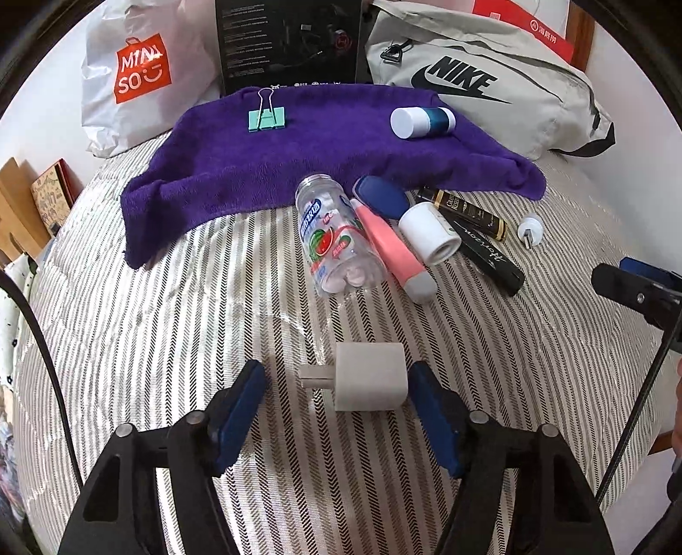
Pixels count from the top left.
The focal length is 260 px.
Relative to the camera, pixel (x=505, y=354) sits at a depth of 127 millimetres.
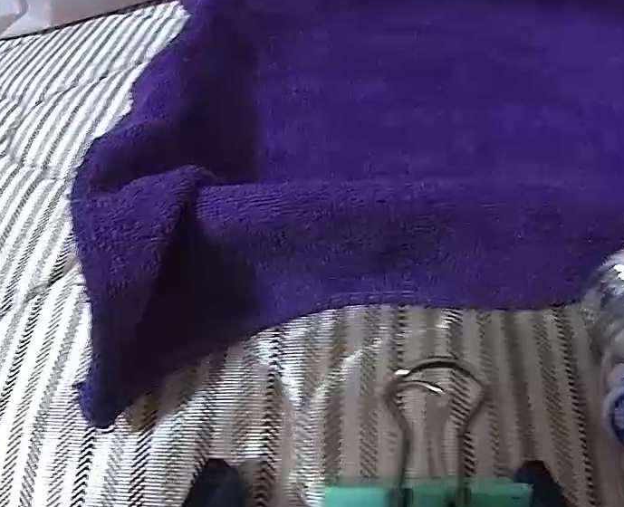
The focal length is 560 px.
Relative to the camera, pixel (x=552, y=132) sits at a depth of 196 millimetres.
